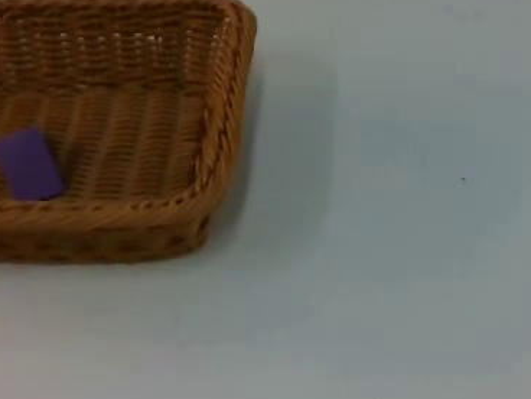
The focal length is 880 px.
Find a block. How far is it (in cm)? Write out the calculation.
Location: (28, 165)
Opposite edges: (6, 177), (53, 156)
Span in the image = √((53 − 6)² + (177 − 156)²) = 51 px
Real span ≈ 3.0 cm
Depth = focal length × real span ÷ span in the image = 880 × 3.0 ÷ 51 = 51.8 cm
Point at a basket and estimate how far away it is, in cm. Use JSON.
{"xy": [228, 106], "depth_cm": 50.1}
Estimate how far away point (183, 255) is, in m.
0.500
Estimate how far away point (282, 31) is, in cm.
64.7
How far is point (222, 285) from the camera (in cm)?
48.5
